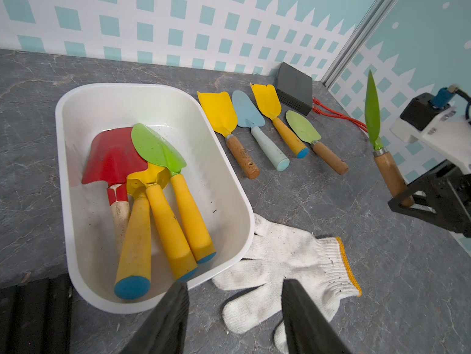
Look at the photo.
### Tap the light blue shovel at <250, 119> on its left side, camera view. Does the light blue shovel at <250, 119> end up closer or farther, relative to the bright green blade at <157, 151>?
Farther

### Leave the rightmost of the two items and take the other. Which one gets taken, the light blue shovel at <250, 119> or the bright green blade at <157, 151>?
The bright green blade

### Of two statements, 'the red shovel at <114, 160> is left of the centre' and 'the red shovel at <114, 160> is right of the centre', which is true, the second or the first?
The first

